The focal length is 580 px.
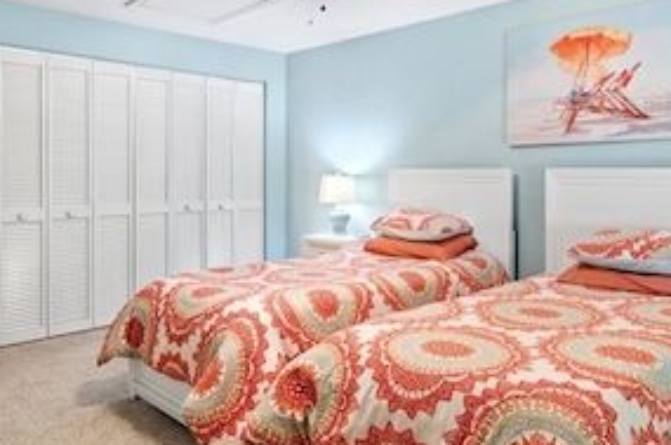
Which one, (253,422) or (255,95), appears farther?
(255,95)

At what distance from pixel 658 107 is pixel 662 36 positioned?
0.40 metres

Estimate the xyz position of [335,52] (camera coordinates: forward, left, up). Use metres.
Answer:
(5.06, -0.03, 1.54)

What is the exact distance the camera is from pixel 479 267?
11.8 ft

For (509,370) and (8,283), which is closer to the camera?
(509,370)

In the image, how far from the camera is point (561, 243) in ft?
11.3

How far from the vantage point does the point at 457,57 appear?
407 centimetres

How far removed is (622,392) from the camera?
155cm

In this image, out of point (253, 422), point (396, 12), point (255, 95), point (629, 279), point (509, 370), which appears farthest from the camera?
point (255, 95)

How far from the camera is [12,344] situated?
169 inches

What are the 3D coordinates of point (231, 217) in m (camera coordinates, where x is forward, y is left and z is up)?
(5.34, 0.89, 0.07)

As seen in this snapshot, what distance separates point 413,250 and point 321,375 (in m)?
1.90

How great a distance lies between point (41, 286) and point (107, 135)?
1.18 meters

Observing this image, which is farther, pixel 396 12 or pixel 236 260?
pixel 236 260

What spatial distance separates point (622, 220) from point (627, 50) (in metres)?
0.99

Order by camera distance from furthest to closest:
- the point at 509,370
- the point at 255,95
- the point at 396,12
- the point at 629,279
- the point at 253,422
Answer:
the point at 255,95 > the point at 396,12 > the point at 629,279 > the point at 253,422 > the point at 509,370

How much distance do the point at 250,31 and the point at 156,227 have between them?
177 centimetres

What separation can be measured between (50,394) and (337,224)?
235 cm

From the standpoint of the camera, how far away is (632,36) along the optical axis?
3.12 m

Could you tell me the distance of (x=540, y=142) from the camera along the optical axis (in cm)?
361

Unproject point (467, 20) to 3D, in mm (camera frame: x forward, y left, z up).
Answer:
(3968, -973, 1474)

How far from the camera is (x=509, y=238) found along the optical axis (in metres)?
3.78

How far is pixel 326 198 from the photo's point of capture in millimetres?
4886
